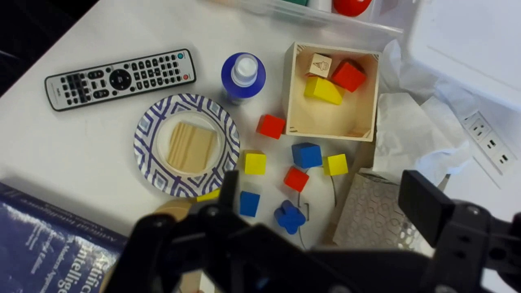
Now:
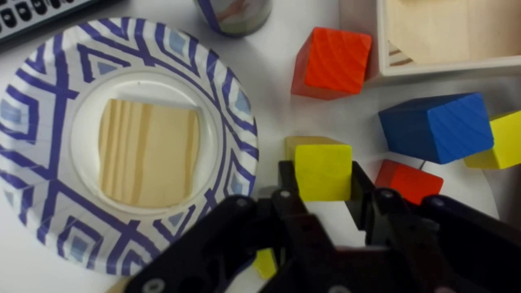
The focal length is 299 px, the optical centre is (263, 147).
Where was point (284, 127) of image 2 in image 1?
[250, 146]
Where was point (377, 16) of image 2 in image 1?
[290, 112]
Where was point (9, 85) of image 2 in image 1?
[145, 112]
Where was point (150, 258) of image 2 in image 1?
[189, 191]
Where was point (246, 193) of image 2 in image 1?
[231, 169]
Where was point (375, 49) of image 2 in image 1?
[285, 124]
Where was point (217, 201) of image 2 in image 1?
[218, 172]
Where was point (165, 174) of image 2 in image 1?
[195, 158]
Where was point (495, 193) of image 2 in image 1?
[335, 187]
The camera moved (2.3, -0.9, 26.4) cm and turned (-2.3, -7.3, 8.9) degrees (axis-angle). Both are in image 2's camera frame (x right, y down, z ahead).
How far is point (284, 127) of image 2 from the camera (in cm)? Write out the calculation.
Match in image 1: (250, 146)
Lens distortion: small
Corrected for the turn = (250, 146) rotated by (2.3, 7.3, -8.9) degrees = (287, 133)
Parallax in y = 133 − 127 = 6 px, too small to triangulate
Depth ≈ 21.2 cm
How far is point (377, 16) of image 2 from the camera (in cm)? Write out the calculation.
Match in image 1: (290, 112)
Lens distortion: small
Corrected for the turn = (290, 112) rotated by (2.3, 7.3, -8.9) degrees = (322, 92)
Parallax in y = 92 − 16 = 76 px
Pixels from centre = 92 − 147 = -55 px
Depth = (focal length × move down − pixels from centre × move ahead) ÷ parallax = (299 × (-0.9) − (-55) × 26.4) ÷ 76 = (-269.1 − (-1452)) ÷ 76 = 1182.9 ÷ 76 = 15.6 cm
